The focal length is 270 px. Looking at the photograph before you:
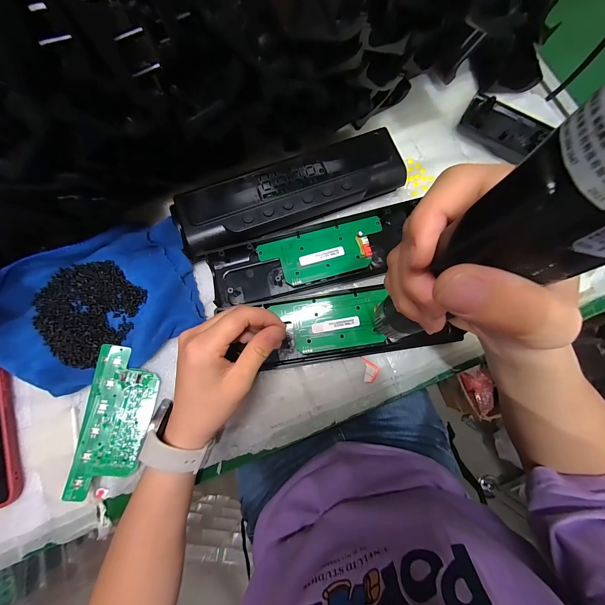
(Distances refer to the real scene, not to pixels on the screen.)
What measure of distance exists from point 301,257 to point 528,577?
0.302 metres

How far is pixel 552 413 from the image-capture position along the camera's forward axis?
20.0cm

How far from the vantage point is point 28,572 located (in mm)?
373

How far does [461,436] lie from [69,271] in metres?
0.687

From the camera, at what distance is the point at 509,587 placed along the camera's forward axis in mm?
181

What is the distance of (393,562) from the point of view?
21.8 cm

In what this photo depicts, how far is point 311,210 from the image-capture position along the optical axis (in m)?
0.290

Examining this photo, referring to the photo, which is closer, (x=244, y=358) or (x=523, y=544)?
(x=244, y=358)

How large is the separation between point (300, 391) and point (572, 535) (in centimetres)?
22.3

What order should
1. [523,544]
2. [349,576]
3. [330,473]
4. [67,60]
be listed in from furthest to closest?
1. [330,473]
2. [523,544]
3. [349,576]
4. [67,60]

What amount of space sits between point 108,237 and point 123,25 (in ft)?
0.631

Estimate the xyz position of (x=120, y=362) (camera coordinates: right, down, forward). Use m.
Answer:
(-0.186, 0.061, 0.280)

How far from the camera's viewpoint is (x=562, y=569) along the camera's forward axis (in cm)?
19.8

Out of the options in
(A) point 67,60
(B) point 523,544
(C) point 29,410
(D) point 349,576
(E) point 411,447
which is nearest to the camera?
(A) point 67,60

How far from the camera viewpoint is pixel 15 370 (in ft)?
0.893

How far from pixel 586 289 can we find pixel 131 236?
0.499 metres

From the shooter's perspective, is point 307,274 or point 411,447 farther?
point 411,447

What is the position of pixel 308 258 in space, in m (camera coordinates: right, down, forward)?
(0.006, -0.048, 0.298)

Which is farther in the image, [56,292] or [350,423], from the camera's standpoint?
[350,423]

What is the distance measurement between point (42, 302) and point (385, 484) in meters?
0.444

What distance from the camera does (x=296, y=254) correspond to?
0.982 feet

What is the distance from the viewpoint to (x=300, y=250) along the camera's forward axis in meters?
0.300

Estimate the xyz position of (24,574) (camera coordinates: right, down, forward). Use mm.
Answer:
(-377, 368, 372)
